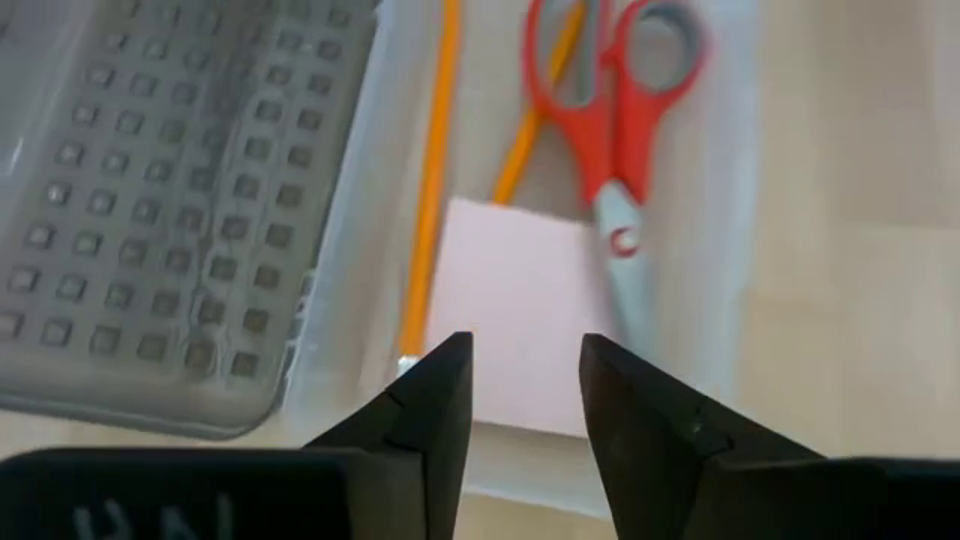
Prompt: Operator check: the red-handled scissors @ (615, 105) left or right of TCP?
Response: Right

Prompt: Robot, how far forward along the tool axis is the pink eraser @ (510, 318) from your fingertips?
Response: 2.2in

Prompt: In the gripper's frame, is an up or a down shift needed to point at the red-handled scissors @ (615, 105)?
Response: Up

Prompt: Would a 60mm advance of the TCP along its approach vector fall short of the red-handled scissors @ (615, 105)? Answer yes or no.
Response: Yes

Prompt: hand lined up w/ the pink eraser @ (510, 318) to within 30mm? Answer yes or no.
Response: Yes

